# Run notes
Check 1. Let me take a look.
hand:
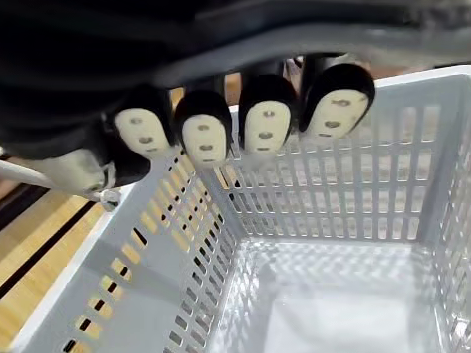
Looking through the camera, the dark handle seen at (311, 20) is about 5.9 centimetres away.
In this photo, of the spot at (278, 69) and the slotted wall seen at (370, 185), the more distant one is the slotted wall seen at (370, 185).
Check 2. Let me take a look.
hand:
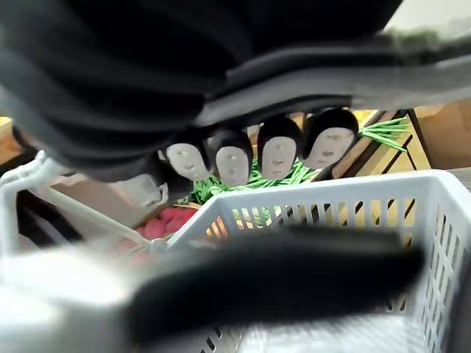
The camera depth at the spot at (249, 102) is 6.5 centimetres.
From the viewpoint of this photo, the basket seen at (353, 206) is 24.9 centimetres away.
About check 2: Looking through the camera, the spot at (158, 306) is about 11.8 centimetres away.
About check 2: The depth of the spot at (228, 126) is 7.5 centimetres.
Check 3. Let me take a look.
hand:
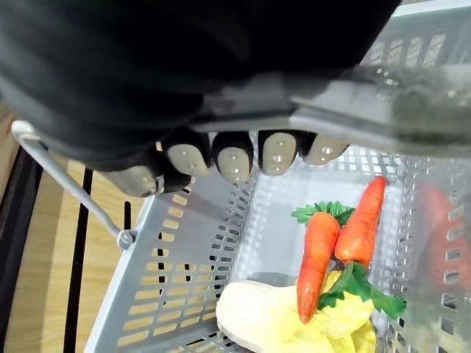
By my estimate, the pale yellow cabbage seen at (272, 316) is 23.5 centimetres from the camera.
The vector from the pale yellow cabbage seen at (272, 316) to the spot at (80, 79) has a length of 25.9 centimetres.
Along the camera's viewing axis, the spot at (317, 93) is 6.0 centimetres out.
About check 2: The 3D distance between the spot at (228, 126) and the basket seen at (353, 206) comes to 22.8 centimetres.
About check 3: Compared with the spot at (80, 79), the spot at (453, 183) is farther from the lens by 9.7 centimetres.
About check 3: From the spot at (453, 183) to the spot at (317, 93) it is 15.3 centimetres.
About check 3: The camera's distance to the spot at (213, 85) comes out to 6.0 centimetres.
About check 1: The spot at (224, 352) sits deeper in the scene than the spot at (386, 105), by 7.4 centimetres.
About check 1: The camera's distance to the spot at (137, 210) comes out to 23.9 centimetres.
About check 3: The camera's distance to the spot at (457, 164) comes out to 14.3 centimetres.
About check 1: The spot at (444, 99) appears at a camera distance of 22.5 centimetres.
